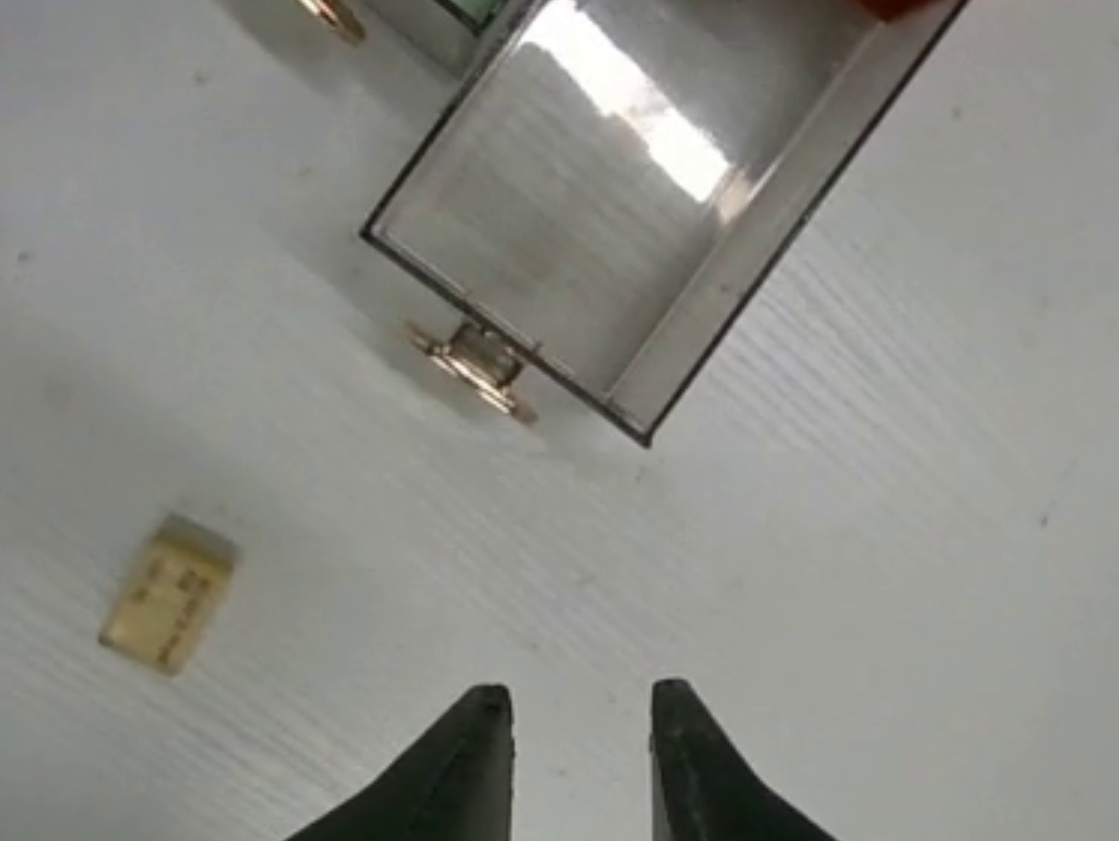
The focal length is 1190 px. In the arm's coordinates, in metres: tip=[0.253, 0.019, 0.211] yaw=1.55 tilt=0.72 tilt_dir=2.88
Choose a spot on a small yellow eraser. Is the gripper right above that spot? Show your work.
Small yellow eraser: pixel (175, 591)
Spot straight below the gripper: (466, 507)
Gap right in the image ≈ -0.078 m
Gap up in the image ≈ -0.018 m
Image right, in the arm's axes = (cos(yaw), sin(yaw)) = (cos(1.55), sin(1.55)) = (0.021, 1.000)
Image up, in the arm's axes = (-sin(yaw), cos(yaw)) = (-1.000, 0.021)
Move = gap right * image right + gap up * image up = -0.078 * (0.021, 1.000) + (-0.018) * (-1.000, 0.021) = (0.016, -0.078) m
Goal = tip + move = (0.253, 0.019) + (0.016, -0.078) = (0.269, -0.059) m
Distance to move = sqrt(0.016^2 + (-0.078)^2) = 0.080 m
Lined up (within 0.02 m)? 0.080 >= 0.02, so no
